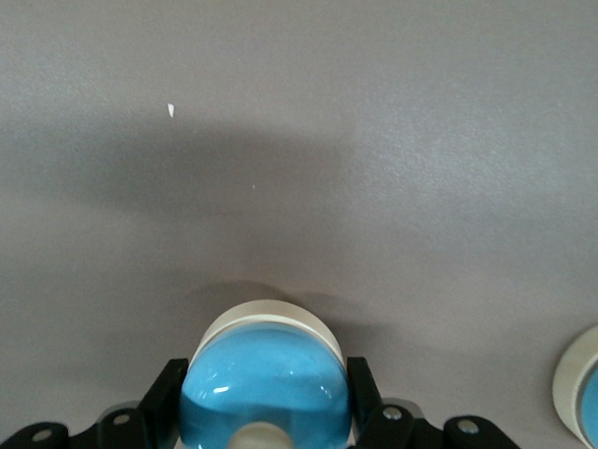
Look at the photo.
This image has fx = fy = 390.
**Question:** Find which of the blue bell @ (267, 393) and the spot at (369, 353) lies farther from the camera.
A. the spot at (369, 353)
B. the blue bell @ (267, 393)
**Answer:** A

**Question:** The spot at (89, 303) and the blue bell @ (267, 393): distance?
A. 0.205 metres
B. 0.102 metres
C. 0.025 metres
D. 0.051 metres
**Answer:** B

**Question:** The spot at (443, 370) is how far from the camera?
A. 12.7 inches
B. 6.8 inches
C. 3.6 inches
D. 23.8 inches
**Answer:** B

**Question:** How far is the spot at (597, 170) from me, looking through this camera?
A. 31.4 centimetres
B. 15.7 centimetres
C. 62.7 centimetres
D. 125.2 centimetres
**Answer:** B

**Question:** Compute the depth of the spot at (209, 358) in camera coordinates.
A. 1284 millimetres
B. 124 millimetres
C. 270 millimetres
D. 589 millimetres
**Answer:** B

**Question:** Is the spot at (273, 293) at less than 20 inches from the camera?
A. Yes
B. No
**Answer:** A

